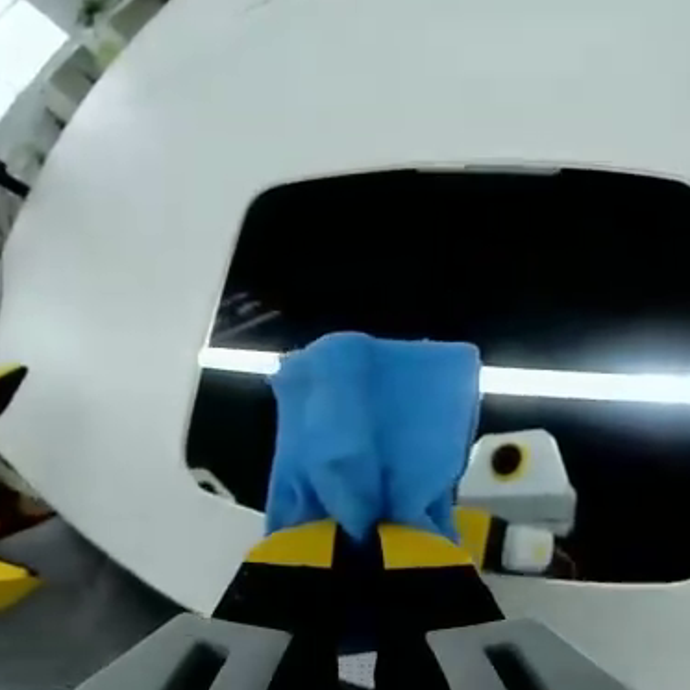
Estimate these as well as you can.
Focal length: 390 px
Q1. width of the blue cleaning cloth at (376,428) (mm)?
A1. 59

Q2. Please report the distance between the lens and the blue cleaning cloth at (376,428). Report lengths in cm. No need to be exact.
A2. 11

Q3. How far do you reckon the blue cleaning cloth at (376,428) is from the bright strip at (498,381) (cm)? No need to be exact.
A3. 5

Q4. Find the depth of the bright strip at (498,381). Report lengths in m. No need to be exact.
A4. 0.13

